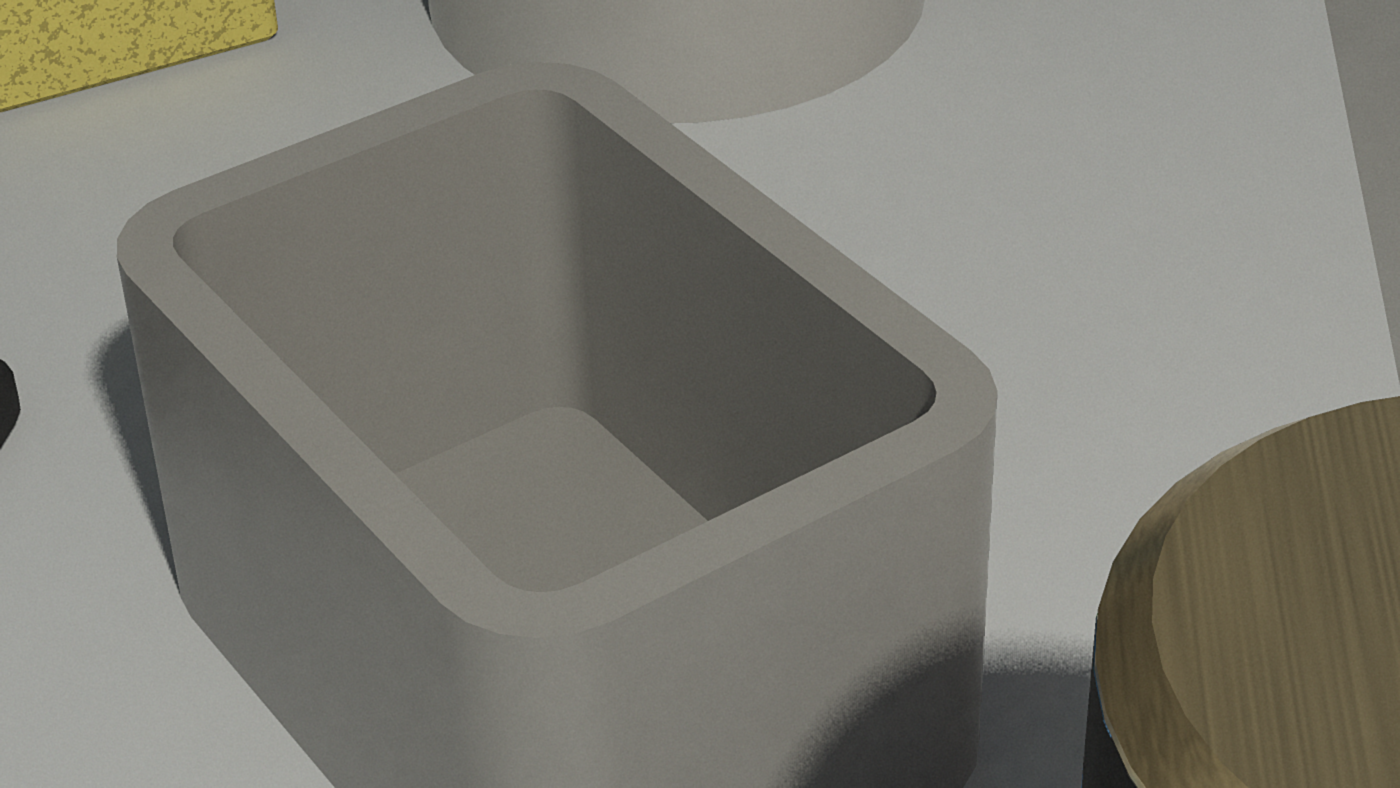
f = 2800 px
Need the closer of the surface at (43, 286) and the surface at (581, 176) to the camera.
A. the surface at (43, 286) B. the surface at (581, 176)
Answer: B
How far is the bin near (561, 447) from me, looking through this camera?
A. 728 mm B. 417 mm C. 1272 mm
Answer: B
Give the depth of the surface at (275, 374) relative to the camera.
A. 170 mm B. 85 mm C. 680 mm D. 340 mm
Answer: D
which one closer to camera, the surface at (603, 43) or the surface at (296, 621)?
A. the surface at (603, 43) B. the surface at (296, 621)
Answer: B
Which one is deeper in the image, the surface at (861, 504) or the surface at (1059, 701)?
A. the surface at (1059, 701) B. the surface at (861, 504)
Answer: A
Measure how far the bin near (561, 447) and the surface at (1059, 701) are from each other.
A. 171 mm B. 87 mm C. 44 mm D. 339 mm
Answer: B
